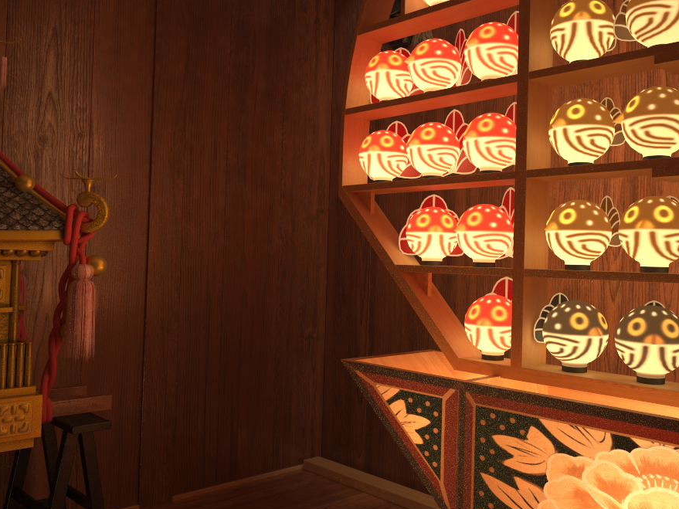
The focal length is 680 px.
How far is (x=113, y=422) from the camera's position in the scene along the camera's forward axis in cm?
235

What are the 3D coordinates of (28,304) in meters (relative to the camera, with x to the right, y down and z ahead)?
(-0.95, 0.15, 2.17)

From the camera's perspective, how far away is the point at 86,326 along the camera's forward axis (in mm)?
1684

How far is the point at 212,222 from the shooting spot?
2.58 metres

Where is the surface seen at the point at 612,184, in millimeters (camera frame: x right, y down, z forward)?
(816, -208, 1985)

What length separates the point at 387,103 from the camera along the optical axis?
183cm

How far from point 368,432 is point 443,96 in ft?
5.04

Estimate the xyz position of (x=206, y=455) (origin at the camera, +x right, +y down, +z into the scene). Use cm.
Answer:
(-49, 74, 258)

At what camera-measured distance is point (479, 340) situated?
1.57 m

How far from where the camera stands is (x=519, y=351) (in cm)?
149

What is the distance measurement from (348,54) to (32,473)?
6.38 ft

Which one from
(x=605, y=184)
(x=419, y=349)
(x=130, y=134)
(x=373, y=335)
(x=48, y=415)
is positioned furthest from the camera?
(x=373, y=335)

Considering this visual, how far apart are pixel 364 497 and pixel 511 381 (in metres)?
1.18

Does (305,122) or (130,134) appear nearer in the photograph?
(130,134)

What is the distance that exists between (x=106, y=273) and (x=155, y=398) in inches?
18.6

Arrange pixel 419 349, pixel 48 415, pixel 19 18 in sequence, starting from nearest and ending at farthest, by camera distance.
pixel 48 415 < pixel 19 18 < pixel 419 349

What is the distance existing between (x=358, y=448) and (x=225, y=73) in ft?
5.13

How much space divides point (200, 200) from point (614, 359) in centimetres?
153

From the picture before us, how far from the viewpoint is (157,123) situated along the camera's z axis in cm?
242

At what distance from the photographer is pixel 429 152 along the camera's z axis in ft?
5.60

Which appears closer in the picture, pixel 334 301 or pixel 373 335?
pixel 373 335

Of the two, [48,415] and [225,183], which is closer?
[48,415]

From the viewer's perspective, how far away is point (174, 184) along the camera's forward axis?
8.11 ft
